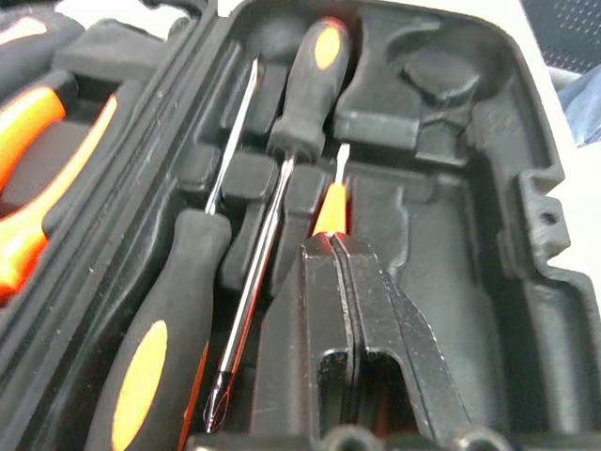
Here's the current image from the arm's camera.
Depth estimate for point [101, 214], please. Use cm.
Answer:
about 12 cm
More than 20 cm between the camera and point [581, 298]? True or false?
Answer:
false
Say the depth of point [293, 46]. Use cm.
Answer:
about 19 cm
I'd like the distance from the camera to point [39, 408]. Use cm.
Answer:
about 9 cm
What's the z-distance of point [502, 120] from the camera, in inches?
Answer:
about 6 in
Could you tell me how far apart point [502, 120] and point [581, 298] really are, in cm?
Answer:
about 8 cm
